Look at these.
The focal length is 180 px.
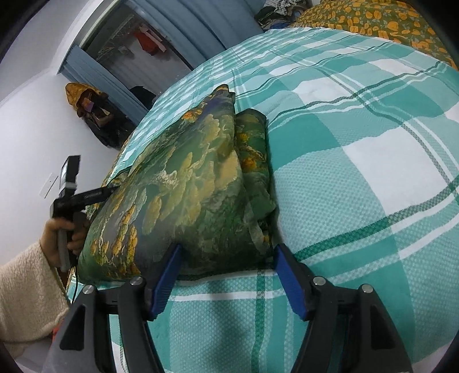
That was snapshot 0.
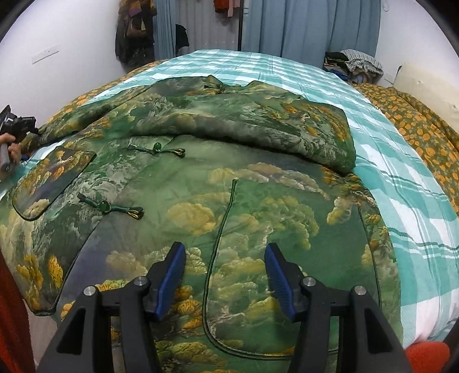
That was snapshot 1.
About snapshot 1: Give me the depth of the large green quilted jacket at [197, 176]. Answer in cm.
16.9

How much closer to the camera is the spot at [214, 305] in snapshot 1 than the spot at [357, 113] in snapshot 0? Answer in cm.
4.1

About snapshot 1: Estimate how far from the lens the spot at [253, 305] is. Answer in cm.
9.3

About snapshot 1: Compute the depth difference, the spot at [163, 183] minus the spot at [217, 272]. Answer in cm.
5.2

